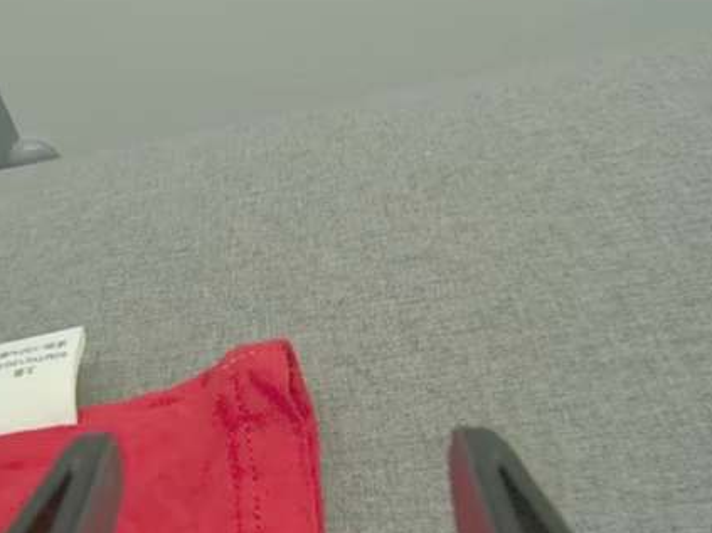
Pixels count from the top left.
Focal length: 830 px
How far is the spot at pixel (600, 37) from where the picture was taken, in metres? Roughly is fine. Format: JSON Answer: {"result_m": 0.65}
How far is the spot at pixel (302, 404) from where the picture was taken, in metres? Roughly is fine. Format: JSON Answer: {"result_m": 0.19}
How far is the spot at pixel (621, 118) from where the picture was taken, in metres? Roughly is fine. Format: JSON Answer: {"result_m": 0.30}
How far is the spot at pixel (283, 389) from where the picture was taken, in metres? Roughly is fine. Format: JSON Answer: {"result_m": 0.19}
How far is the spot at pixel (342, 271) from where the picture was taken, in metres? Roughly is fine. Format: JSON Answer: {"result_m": 0.25}
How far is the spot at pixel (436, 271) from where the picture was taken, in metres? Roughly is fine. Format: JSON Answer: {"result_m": 0.24}
